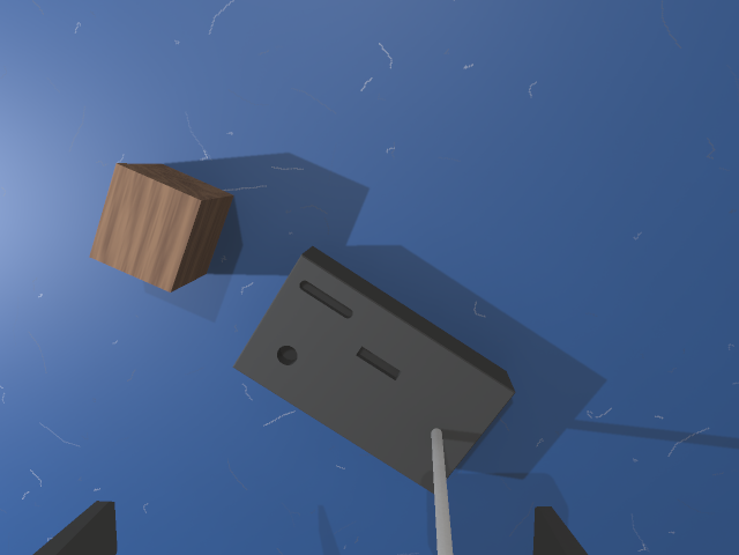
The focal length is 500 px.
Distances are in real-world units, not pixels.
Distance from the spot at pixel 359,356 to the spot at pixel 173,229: 8.3 cm
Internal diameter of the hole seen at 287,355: 0.8 cm
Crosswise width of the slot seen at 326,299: 0.4 cm
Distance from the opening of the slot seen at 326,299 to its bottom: 0.3 cm
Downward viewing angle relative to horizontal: 76°
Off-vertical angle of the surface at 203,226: 0°
